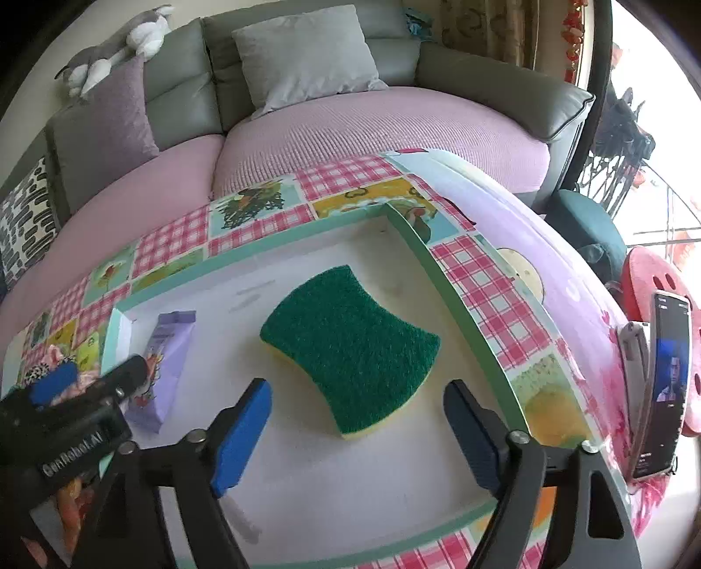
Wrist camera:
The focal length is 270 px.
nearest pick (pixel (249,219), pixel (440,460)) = Pixel (440,460)
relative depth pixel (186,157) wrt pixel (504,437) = 42.7 centimeters
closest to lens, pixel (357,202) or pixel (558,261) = Pixel (558,261)
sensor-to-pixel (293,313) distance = 16.2 centimeters
